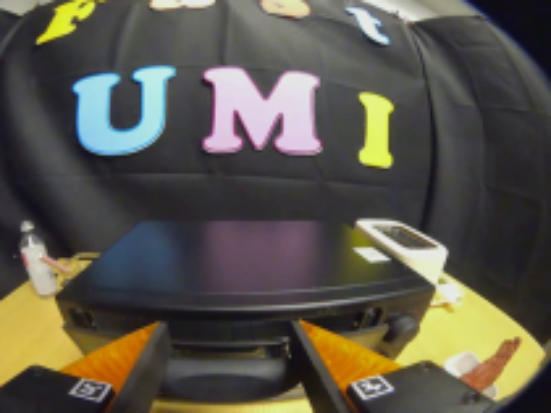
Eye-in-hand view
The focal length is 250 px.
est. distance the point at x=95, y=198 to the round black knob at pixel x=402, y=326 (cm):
77.8
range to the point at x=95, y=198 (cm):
59.7
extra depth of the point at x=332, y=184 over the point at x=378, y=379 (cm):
74.5
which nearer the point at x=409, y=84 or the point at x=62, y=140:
point at x=62, y=140
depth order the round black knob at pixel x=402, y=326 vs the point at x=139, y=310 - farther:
round black knob at pixel x=402, y=326
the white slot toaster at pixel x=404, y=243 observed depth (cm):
39.4
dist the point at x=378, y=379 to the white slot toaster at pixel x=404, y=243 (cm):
37.5
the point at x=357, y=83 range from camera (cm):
78.9
